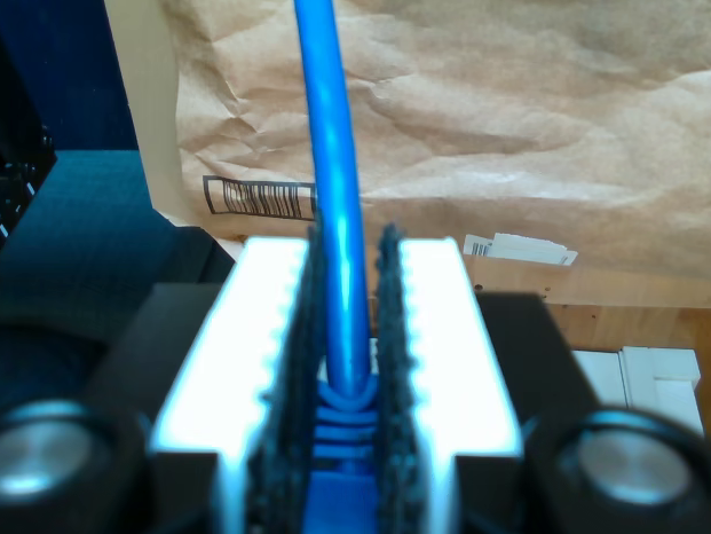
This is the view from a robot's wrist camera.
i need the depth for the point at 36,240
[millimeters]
That's 1089 millimeters.
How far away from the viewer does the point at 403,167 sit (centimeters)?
About 45.2 centimeters.
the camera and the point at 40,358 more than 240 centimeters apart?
No.
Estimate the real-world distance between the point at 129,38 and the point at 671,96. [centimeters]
Just about 32.7 centimeters.
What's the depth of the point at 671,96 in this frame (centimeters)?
I'd estimate 40.6 centimeters.
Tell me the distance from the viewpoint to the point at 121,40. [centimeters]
Depth: 43.6 centimeters.
